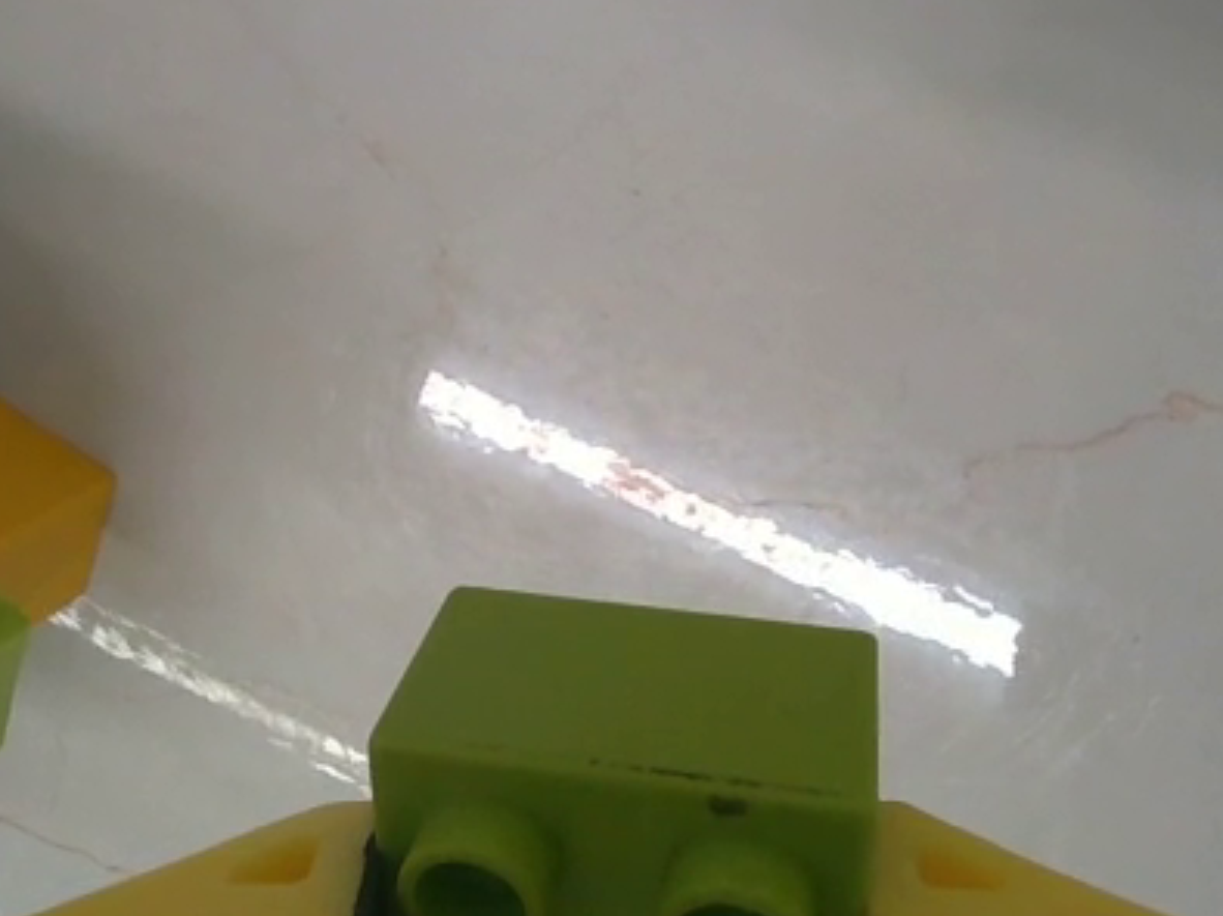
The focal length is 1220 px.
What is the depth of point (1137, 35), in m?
0.146
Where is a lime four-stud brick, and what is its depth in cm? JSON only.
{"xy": [634, 725], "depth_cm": 7.7}
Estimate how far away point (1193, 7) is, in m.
0.143
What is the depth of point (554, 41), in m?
0.172
